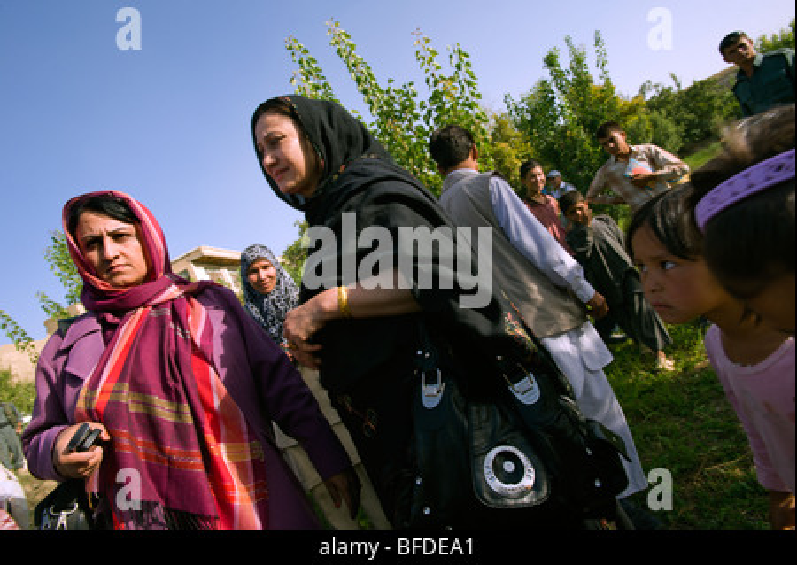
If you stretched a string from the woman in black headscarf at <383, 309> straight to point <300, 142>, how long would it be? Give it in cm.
46.5 centimeters
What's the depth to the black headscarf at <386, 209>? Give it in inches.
41.1 inches
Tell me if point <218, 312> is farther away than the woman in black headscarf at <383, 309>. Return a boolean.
true
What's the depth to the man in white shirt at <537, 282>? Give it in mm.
1680 millimeters
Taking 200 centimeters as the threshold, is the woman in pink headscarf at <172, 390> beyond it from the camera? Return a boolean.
false
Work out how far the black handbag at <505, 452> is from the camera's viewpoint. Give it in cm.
93.0 centimeters
